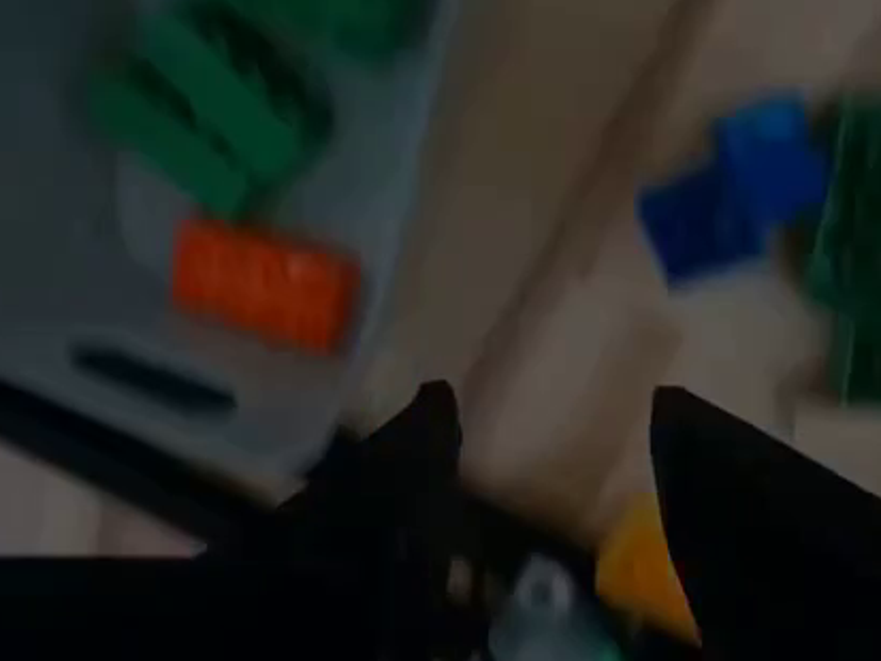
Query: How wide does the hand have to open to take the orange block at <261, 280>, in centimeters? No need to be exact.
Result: I'd estimate 4 cm.
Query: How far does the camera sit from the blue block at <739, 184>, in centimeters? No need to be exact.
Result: Depth: 20 cm.
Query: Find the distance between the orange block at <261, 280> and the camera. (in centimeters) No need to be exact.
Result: Roughly 25 cm.
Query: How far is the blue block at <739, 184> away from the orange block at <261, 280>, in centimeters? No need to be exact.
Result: I'd say 16 cm.
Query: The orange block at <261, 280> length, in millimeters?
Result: About 70 mm.
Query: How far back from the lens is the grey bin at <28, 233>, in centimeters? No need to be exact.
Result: 24 cm, roughly.
